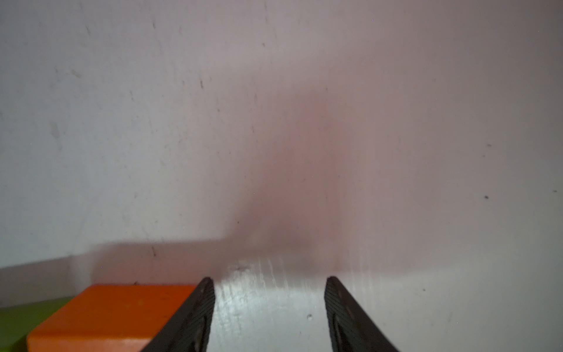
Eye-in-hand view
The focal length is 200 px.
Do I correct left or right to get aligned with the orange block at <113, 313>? left
